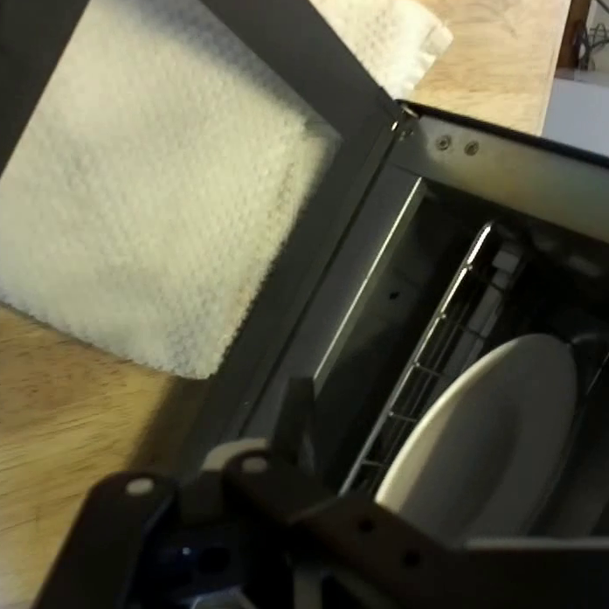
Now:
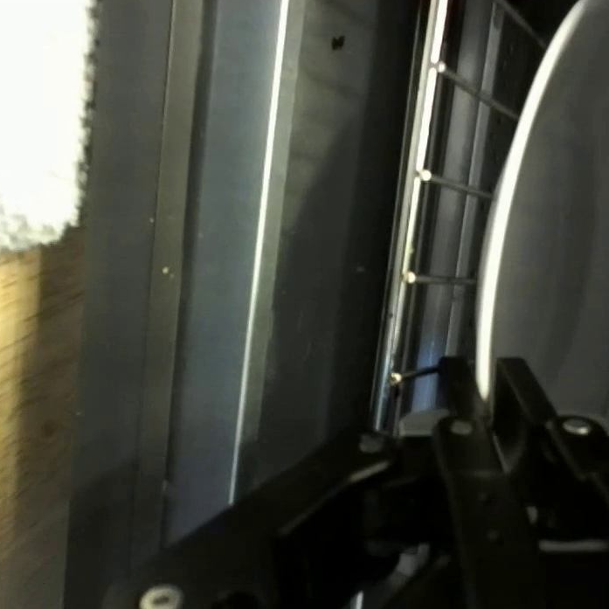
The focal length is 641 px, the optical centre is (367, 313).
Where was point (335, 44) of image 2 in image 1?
[391, 296]
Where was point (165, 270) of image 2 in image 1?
[246, 403]
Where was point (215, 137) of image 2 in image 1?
[298, 344]
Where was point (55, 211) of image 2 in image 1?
[207, 368]
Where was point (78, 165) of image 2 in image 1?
[226, 348]
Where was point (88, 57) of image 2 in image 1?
[252, 300]
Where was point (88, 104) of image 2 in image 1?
[242, 321]
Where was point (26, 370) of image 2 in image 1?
[155, 427]
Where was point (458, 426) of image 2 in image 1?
on the gripper
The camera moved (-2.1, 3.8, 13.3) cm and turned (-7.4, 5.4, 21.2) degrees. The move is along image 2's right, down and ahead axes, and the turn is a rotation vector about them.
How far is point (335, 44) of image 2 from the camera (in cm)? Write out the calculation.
Same point in image 1: (391, 296)
Lens distortion: small
With the camera's turn undone = (391, 296) rotated by (7.4, -5.4, -21.2) degrees = (309, 218)
Parallax in y = 218 - 44 = 174 px
Pixels from centre = 218 - 313 = -95 px
Depth = (focal length * move down - pixels from centre * move ahead) / parallax = (641 * 3.8 - (-95) * 13.3) / 174 = (2435.8 - (-1263.5)) / 174 = 3699.3 / 174 = 21.3 cm
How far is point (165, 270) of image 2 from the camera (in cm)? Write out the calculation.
Same point in image 1: (246, 403)
Lens distortion: small
With the camera's turn undone = (246, 403) rotated by (7.4, -5.4, -21.2) degrees = (212, 371)
Parallax in y = 371 - 270 = 101 px
Pixels from centre = 371 - 313 = 58 px
Depth = (focal length * move down - pixels from centre * move ahead) / parallax = (641 * 3.8 - 58 * 13.3) / 101 = (2435.8 - 771.4) / 101 = 1664.4 / 101 = 16.5 cm
